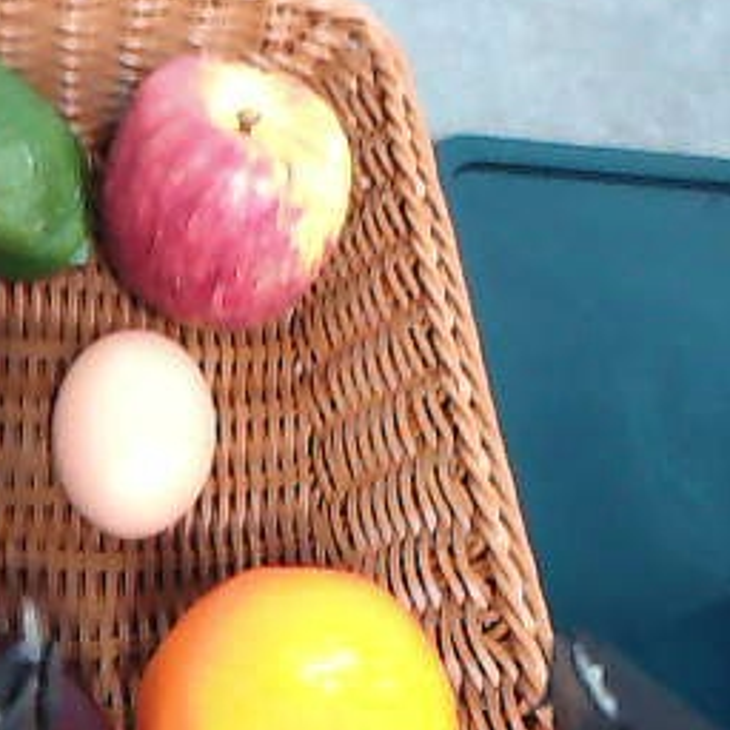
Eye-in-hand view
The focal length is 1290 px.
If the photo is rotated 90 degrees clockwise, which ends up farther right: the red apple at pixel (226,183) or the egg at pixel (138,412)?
The red apple
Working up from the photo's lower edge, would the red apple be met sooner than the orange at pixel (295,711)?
No
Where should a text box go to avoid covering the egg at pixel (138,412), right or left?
Right
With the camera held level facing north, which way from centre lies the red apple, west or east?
West
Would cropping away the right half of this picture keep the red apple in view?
Yes
